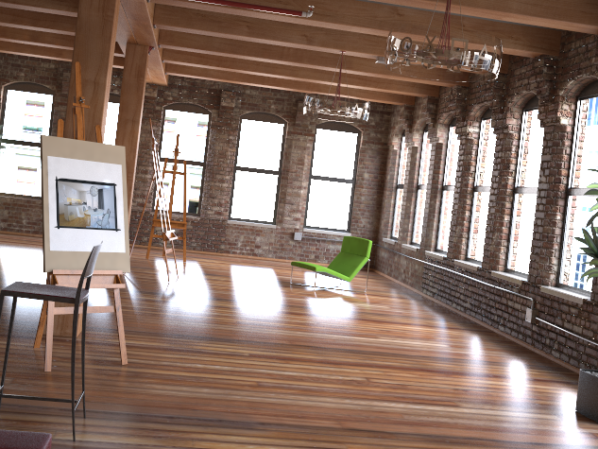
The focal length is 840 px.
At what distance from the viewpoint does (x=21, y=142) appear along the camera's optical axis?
621 inches

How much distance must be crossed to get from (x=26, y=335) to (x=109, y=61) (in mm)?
2278

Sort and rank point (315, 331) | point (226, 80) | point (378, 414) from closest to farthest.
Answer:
point (378, 414) < point (315, 331) < point (226, 80)

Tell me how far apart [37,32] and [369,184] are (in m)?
7.03

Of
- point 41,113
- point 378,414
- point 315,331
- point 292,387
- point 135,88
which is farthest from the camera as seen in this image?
point 41,113

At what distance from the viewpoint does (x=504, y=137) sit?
10.3 metres

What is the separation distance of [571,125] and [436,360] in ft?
9.82

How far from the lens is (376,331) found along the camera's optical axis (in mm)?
8922

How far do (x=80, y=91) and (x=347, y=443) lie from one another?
321 cm

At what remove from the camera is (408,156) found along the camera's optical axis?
583 inches

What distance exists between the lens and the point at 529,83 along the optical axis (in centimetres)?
951

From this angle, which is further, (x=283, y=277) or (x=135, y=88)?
(x=283, y=277)

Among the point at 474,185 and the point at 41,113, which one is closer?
the point at 474,185

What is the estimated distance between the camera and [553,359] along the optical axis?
326 inches

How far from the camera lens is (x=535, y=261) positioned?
355 inches

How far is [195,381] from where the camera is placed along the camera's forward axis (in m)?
5.82

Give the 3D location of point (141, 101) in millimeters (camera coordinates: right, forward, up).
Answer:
(-2097, 11116, 1636)

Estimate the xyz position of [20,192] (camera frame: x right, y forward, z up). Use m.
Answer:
(-5.23, 15.82, 0.61)

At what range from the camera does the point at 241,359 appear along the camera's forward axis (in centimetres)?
671

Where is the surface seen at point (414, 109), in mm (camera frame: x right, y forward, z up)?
(2025, 14580, 2026)

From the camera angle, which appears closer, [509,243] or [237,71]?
[509,243]

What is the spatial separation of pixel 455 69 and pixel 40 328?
362 centimetres

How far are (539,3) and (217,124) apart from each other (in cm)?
955
